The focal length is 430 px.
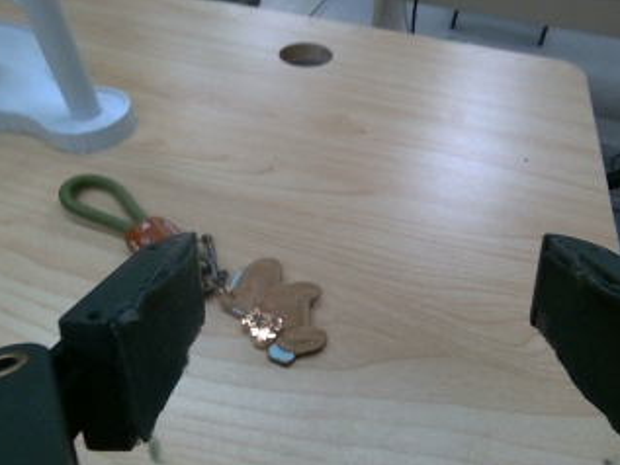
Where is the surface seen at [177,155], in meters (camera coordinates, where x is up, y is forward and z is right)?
(0.051, 0.288, -0.088)

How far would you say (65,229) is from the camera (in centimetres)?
24.3

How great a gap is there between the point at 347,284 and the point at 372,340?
0.034 meters

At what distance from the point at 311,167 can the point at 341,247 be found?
0.232ft

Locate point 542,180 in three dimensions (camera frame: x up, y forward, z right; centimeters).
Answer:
(3.5, 27.5, 15.6)

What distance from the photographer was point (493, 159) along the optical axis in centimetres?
29.0

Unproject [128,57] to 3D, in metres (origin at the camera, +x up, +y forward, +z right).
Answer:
(0.154, 0.380, -0.159)

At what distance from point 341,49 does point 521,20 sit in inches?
44.96

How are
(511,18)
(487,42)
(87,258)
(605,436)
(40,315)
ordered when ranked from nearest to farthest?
(605,436) < (40,315) < (87,258) < (511,18) < (487,42)

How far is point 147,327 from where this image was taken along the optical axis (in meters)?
0.071

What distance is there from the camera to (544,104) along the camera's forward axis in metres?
0.339

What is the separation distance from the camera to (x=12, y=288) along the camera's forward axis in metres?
0.217

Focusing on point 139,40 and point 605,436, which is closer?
point 605,436

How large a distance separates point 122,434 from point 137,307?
0.065 feet

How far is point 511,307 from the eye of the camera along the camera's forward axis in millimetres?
209

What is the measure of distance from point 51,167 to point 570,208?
330 mm

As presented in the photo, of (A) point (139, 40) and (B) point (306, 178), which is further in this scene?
(A) point (139, 40)

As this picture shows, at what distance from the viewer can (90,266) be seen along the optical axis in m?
0.226

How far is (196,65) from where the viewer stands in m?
0.372

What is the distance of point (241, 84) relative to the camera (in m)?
0.352

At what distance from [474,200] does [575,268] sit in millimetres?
195

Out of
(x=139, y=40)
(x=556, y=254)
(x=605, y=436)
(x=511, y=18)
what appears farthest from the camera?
(x=511, y=18)
